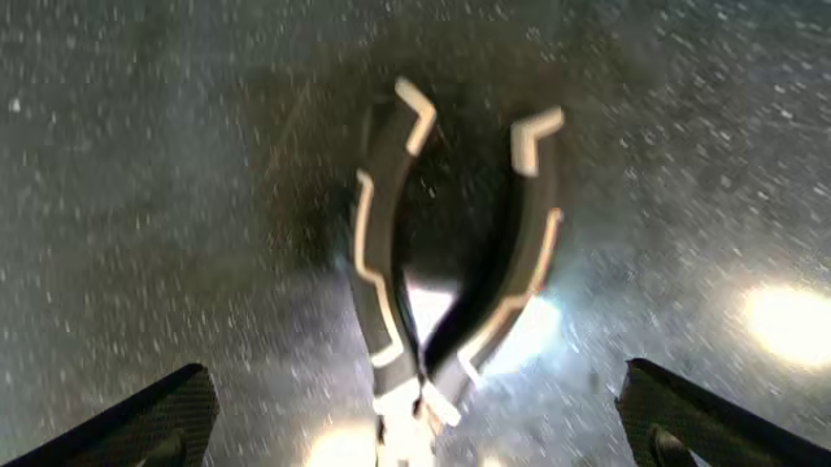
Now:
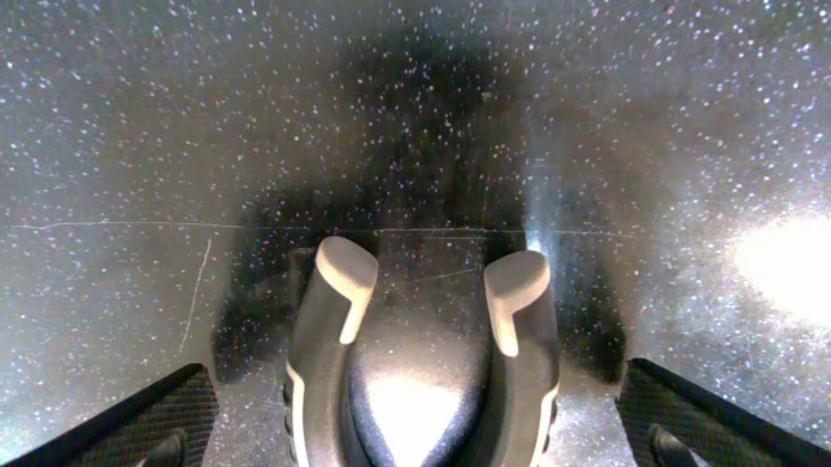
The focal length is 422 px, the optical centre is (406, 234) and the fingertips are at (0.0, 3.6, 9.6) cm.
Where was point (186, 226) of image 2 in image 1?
[293, 69]
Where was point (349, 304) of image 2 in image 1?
[417, 117]
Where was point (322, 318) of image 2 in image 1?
[394, 124]
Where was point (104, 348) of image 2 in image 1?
[205, 169]
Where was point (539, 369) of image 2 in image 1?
[549, 189]
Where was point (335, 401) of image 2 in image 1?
[396, 197]
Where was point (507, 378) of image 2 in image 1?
[525, 197]
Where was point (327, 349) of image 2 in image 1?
[396, 153]
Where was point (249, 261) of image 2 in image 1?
[335, 103]
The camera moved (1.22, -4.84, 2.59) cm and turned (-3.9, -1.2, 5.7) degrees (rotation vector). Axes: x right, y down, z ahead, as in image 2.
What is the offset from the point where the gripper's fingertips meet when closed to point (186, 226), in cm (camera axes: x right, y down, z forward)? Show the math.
Same point in image 1: (293, 69)
Lens distortion: small
Without the rotation = (293, 69) rotated by (3.9, 1.2, -5.7) degrees = (282, 48)
Parallax in y = 48 − 226 = -178 px
Pixels from centre = 48 − 234 = -186 px
Depth = (focal length × move down − pixels from centre × move ahead) ÷ parallax = (422 × (-4.84) − (-186) × 2.59) ÷ (-178) = (-2042.48 − (-481.74)) ÷ (-178) = -1560.74 ÷ (-178) = 8.8 cm
Right of the camera = (x − centre x) × depth ÷ focal length = (186 − 406) × 8.8 ÷ 422 = -4.6 cm
Down from the camera = (y − centre y) × depth ÷ focal length = (226 − 234) × 8.8 ÷ 422 = -0.2 cm
From the fingertips = (right, down, depth) − fingertips = (-4.6, -0.2, 8.8) − (0.0, 3.6, 9.6) = (-4.6, -3.8, -0.8) cm
Between the fingers? no
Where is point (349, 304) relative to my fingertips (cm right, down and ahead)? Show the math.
Same point in image 1: (417, 117)
Lens distortion: small
Without the rotation = (417, 117) rotated by (3.9, 1.2, -5.7) degrees = (413, 84)
Parallax in y = 84 − 304 = -220 px
Pixels from centre = 84 − 234 = -150 px
Depth = (focal length × move down − pixels from centre × move ahead) ÷ parallax = (422 × (-4.84) − (-150) × 2.59) ÷ (-220) = (-2042.48 − (-388.5)) ÷ (-220) = -1653.98 ÷ (-220) = 7.5 cm
Right of the camera = (x − centre x) × depth ÷ focal length = (349 − 406) × 7.5 ÷ 422 = -1.0 cm
Down from the camera = (y − centre y) × depth ÷ focal length = (304 − 234) × 7.5 ÷ 422 = 1.2 cm
From the fingertips = (right, down, depth) − fingertips = (-1.0, 1.2, 7.5) − (0.0, 3.6, 9.6) = (-1.0, -2.4, -2.1) cm
Between the fingers? no
